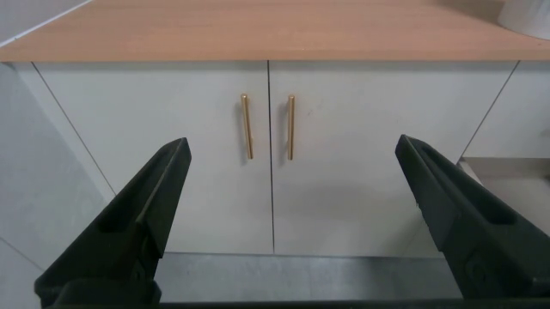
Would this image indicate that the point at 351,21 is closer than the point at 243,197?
Yes

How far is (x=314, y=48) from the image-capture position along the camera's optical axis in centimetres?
42.6

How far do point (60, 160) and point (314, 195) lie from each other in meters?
0.601

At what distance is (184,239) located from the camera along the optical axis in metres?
0.927

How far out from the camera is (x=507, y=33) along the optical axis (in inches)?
18.57

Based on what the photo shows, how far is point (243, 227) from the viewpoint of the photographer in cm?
86.0

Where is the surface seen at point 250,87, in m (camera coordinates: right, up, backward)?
(-0.045, 0.129, -0.522)

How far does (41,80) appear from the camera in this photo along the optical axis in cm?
52.5

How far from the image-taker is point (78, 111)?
0.574 metres

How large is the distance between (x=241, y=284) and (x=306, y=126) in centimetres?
62.1

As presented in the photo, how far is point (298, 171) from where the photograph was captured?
67.2 centimetres

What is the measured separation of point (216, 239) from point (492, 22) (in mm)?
895

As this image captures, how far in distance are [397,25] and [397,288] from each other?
810 millimetres

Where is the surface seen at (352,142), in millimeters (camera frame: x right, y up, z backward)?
(167, 31, -600)

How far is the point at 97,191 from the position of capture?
29.54 inches

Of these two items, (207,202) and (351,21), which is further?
(207,202)

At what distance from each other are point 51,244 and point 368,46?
2.457ft

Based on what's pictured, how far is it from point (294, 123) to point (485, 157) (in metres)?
0.428

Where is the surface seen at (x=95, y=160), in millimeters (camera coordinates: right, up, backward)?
(-434, -7, -675)

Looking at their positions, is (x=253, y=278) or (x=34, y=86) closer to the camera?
(x=34, y=86)

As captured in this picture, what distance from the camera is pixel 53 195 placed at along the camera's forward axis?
0.607 metres
